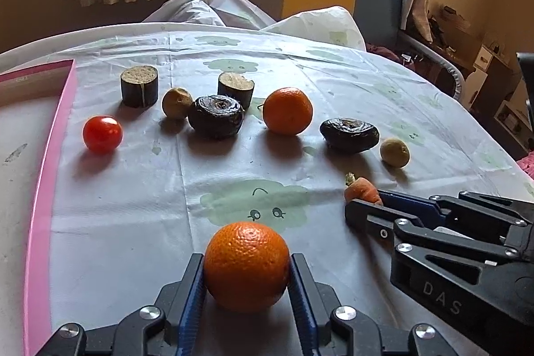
In the camera image, which one lacks the other on its left side: the red tomato at (102,133) or the orange at (246,262)?
Answer:
the red tomato
Would shifting the red tomato at (102,133) a little to the left in the picture bring it closer to the orange at (246,262) there?
Answer:
no
If a ripple spread out evenly in all directions from the camera, which object would it pass second, the orange at (246,262) or the red tomato at (102,133)?
Answer:
the red tomato
Consider two claims. First: the orange at (246,262) is farther from the lens than the brown ball at (394,153). Second: the brown ball at (394,153) is farther from the lens than the orange at (246,262). Which one is correct, the first claim or the second claim?
Answer:
the second claim
Once the picture is rotated 180 degrees, which would have the larger top-origin y pixel value, the red tomato at (102,133) or the orange at (246,262)?
Answer:
the red tomato
